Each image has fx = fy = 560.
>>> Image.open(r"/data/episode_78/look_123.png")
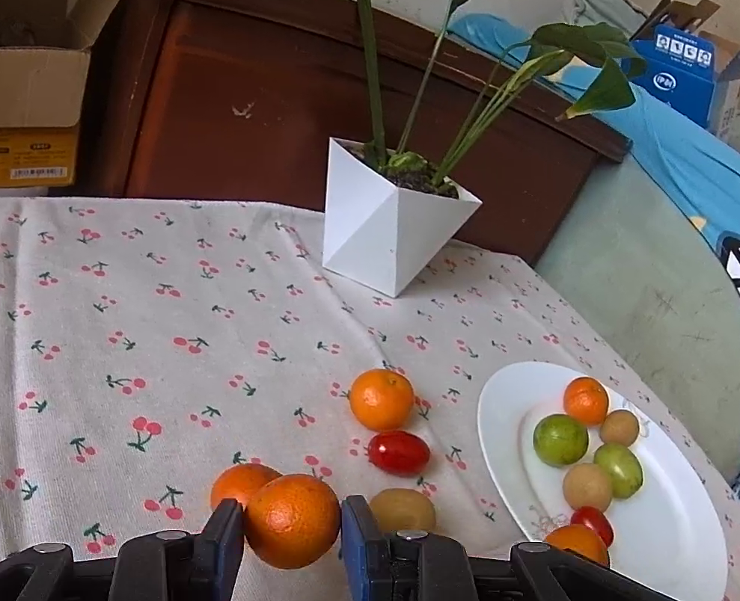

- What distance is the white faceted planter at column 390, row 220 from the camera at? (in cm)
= 35.8
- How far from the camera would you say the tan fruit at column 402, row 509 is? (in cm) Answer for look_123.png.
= 20.9
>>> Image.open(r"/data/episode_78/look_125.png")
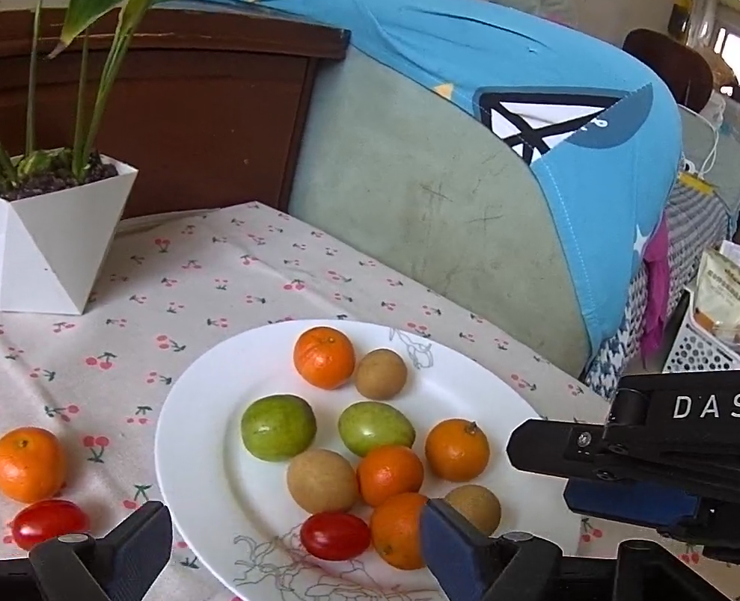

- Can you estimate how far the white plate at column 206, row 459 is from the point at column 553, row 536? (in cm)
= 16.1
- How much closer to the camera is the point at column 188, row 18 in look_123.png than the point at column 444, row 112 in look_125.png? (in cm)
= 13.6
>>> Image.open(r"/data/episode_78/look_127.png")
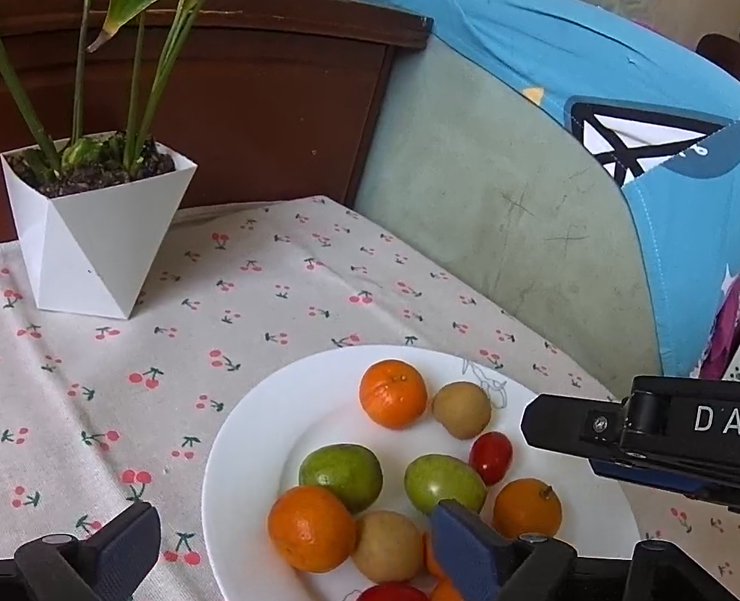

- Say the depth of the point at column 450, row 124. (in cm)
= 44.9
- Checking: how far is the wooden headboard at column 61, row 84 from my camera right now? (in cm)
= 26.9
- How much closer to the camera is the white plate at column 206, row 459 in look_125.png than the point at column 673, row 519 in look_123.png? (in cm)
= 8.7
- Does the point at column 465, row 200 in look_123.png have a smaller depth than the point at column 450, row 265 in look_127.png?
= yep
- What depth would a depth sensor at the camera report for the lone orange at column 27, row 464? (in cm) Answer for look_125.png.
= 18.0
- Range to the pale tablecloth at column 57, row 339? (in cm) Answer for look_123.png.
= 22.7
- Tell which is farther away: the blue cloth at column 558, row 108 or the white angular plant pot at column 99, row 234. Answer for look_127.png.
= blue cloth
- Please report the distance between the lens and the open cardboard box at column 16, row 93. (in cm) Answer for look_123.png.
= 37.1
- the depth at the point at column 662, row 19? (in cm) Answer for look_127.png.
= 149.2
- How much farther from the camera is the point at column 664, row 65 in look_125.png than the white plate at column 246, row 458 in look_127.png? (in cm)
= 141.9
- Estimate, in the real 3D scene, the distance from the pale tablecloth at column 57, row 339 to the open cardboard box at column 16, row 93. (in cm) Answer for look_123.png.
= 28.1
